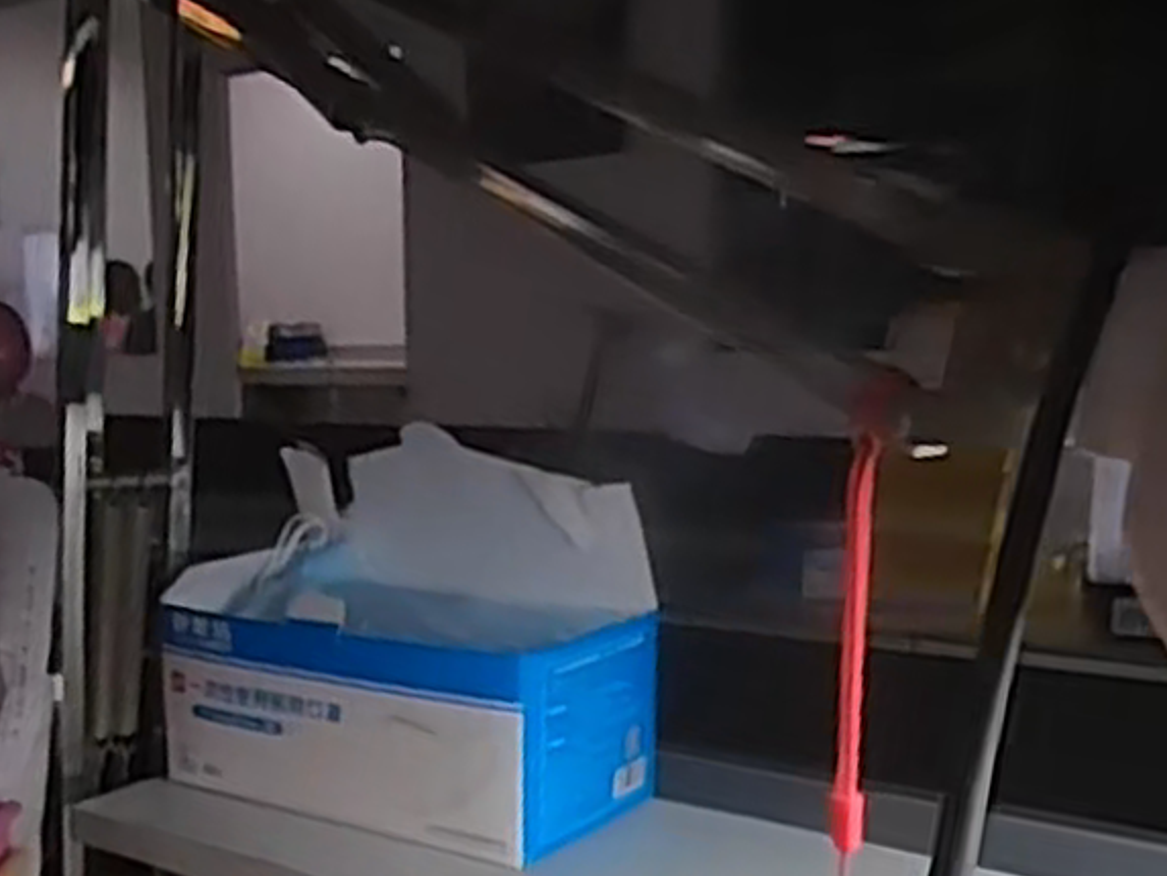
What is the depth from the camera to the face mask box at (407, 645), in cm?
60.1
